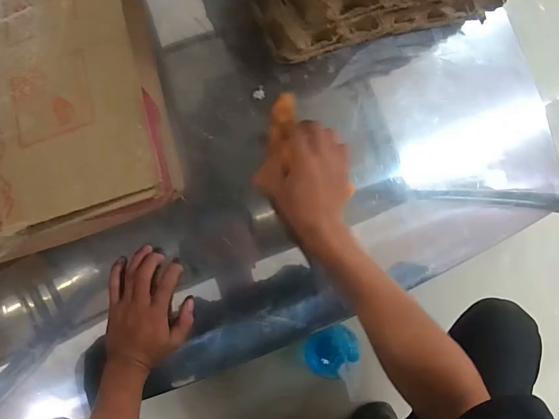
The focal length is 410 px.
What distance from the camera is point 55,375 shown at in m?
0.93

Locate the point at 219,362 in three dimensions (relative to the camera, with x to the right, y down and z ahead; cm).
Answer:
(-7.7, 19.7, 49.5)

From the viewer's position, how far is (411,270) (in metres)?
0.50

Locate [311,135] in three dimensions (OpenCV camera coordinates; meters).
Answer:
(0.034, -0.078, 0.424)

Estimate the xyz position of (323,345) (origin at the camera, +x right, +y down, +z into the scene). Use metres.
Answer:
(0.068, 0.202, 0.581)

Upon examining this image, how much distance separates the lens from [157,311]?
429mm

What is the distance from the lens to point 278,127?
44.3 cm

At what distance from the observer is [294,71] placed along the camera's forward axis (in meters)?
0.46

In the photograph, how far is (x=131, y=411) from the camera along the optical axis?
351 millimetres

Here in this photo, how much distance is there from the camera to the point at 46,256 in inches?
45.96

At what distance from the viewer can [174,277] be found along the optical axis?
0.44 m

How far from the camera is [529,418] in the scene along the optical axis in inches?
9.30
